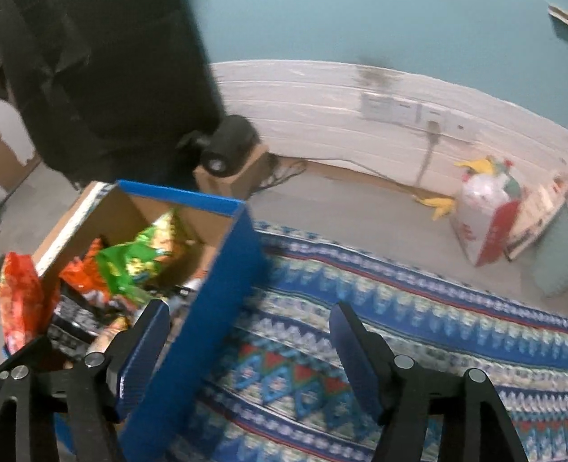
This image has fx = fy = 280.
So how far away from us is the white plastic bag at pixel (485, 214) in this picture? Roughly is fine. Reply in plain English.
It's 53 cm away.
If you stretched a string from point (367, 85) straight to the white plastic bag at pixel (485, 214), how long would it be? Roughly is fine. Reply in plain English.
About 46 cm.
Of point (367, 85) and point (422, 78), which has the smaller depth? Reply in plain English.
Point (422, 78) is nearer.
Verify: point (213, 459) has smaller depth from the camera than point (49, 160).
Yep
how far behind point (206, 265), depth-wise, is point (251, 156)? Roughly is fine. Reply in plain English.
Roughly 57 cm.
